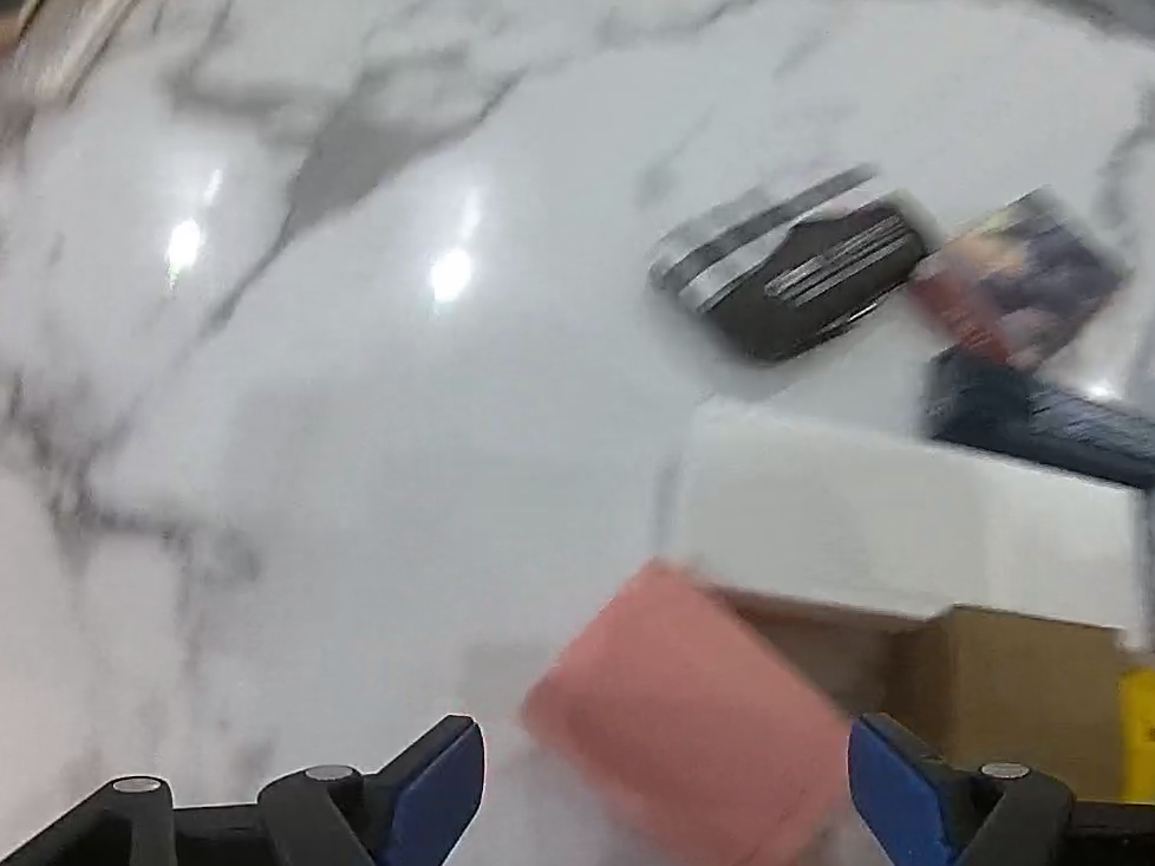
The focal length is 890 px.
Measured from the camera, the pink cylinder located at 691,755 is 19 centimeters away.
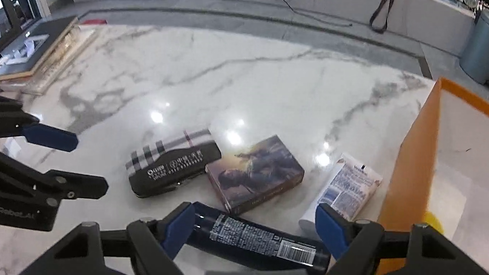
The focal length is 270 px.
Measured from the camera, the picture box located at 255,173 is 27 centimeters away.
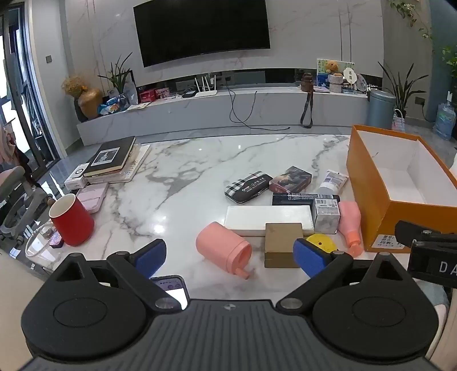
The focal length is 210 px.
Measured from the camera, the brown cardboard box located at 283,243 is 30 centimeters away.
